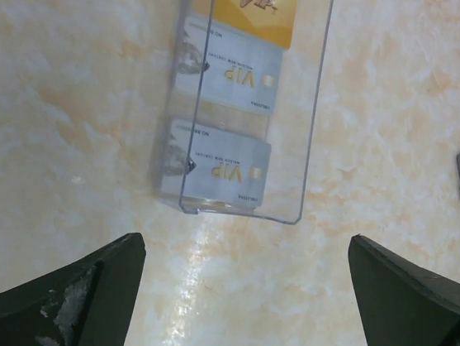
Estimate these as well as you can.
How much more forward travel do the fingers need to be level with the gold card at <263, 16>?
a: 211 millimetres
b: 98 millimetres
a
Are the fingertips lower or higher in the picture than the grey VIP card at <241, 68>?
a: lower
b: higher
a
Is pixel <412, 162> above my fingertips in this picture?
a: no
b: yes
b
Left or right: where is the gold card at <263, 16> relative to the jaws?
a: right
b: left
a
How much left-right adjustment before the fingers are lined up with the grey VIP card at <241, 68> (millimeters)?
Left by 2 millimetres
